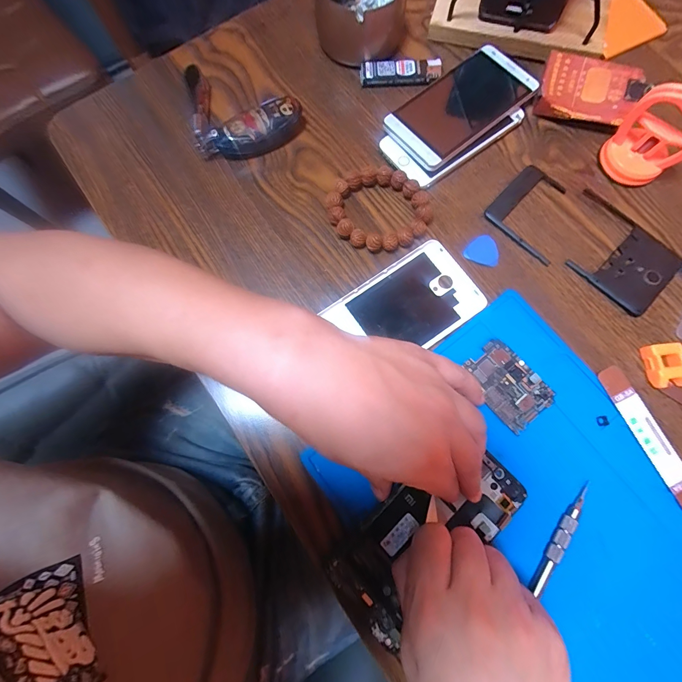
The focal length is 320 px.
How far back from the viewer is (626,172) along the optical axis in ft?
0.98

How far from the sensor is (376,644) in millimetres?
223

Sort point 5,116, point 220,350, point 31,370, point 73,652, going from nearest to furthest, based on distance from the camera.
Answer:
point 220,350
point 73,652
point 31,370
point 5,116

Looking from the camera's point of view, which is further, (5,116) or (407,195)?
(5,116)

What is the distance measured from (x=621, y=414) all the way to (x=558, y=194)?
200 millimetres

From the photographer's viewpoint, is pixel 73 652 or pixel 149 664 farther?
pixel 149 664

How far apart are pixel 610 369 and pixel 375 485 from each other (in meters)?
0.21

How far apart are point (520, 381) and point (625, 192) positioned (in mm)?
214

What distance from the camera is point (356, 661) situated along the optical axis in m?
0.45

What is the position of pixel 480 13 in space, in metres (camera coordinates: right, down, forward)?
(0.139, -0.326, 0.323)

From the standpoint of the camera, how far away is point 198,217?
303 millimetres

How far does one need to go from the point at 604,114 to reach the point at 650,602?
40.6 centimetres

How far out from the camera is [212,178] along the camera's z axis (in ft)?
1.01

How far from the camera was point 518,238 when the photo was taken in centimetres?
29.3

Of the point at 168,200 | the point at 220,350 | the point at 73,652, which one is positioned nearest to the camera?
the point at 220,350

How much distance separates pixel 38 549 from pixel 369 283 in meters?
0.32

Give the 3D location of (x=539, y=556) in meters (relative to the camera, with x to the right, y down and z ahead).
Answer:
(0.144, 0.155, 0.234)

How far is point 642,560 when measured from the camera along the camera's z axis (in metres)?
0.24

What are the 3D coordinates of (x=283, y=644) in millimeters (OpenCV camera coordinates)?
(-71, 374, 401)

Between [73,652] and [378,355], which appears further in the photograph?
[73,652]

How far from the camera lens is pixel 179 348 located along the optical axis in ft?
0.61

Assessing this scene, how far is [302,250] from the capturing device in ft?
0.97

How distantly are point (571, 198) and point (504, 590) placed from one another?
0.32m
